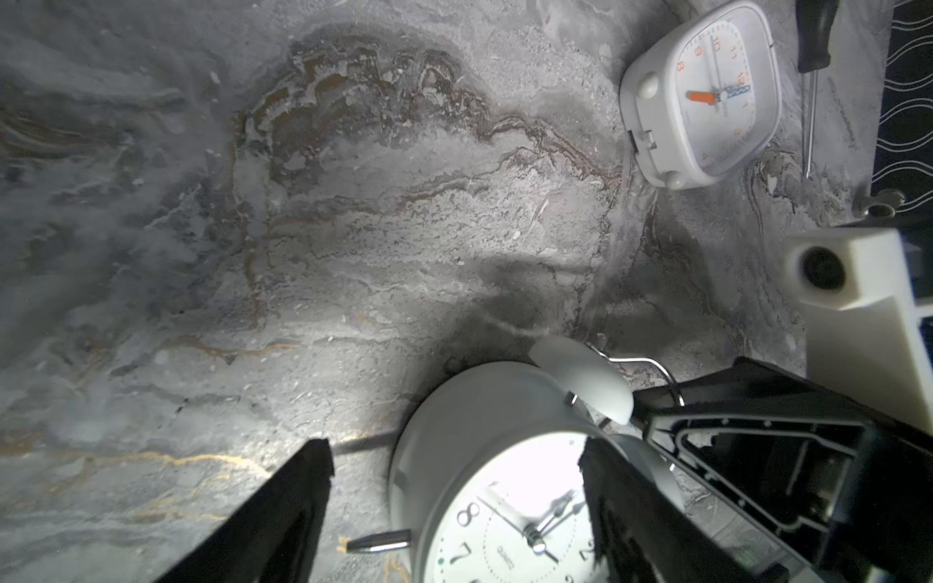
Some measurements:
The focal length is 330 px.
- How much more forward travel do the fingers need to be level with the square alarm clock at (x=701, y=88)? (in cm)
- 16.8 cm.
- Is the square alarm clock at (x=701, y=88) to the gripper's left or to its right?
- Right.
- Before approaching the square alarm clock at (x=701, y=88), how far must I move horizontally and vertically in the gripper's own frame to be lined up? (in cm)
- 15.1 cm to the right / 9.4 cm up.
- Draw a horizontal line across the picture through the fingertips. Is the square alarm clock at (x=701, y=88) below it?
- No.
